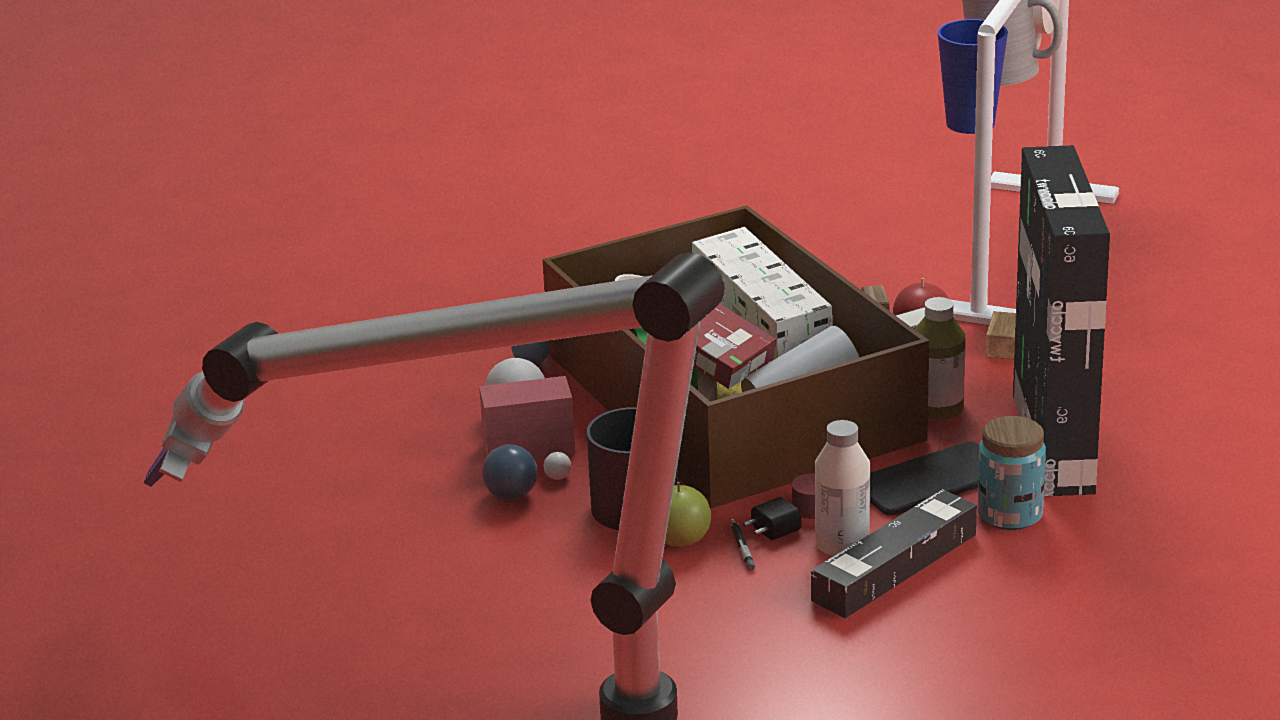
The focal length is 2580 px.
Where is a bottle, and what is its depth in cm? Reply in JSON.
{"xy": [944, 358], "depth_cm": 271.5}
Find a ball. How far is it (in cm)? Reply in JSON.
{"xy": [557, 466], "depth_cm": 265.5}
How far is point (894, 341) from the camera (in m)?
2.709
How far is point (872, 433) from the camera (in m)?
2.672
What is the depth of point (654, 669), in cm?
226.8
